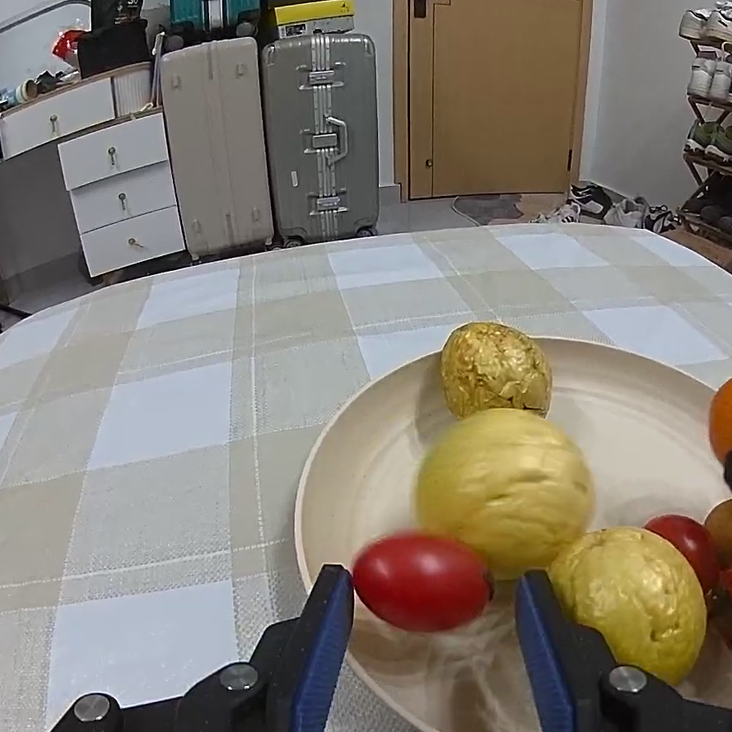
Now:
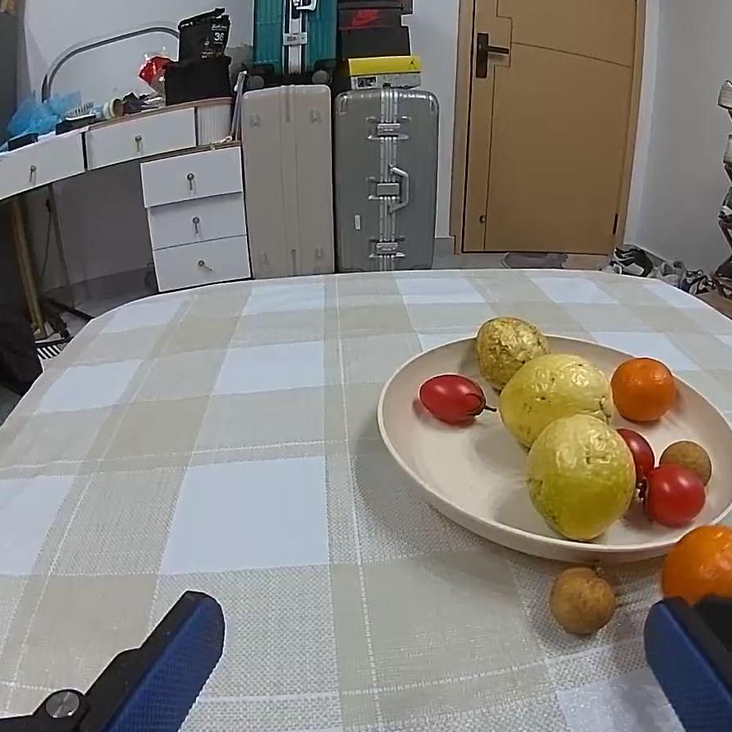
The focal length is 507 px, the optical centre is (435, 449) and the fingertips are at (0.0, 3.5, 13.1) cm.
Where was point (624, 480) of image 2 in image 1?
[701, 638]
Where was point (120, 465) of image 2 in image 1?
out of view
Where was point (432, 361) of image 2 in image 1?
[380, 396]
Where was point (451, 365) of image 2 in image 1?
[406, 397]
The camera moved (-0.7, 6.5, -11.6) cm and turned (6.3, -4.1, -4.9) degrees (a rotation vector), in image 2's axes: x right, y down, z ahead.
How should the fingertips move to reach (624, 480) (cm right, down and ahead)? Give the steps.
Same point in image 1: (701, 638)
Lens distortion: too large to triangulate
Depth by eye ≈ 23.4 cm
Right of the camera ≈ 9.2 cm
Down from the camera ≈ 1.5 cm
From the fingertips = (right, down, depth) - fingertips = (9.2, 1.5, 23.4) - (0.0, 3.5, 13.1) = (9.2, -2.0, 10.3) cm
Would closing now pinch that exact spot? no
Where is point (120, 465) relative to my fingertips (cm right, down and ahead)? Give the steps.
Same point in image 1: out of view, so can't triangulate
Depth by eye ≈ 29.1 cm
Right of the camera ≈ -21.0 cm
Down from the camera ≈ 1.1 cm
From the fingertips = (right, down, depth) - fingertips = (-21.0, 1.1, 29.1) - (0.0, 3.5, 13.1) = (-21.0, -2.4, 16.0) cm
Would closing now pinch that exact spot? no
